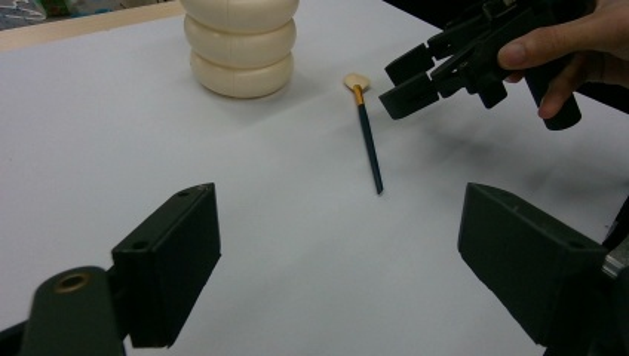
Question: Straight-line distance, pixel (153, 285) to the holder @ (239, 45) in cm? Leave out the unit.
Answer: 24.6

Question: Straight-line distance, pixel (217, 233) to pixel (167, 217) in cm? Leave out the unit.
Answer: 2.1

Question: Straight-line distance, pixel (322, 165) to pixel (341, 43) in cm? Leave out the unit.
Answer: 22.5

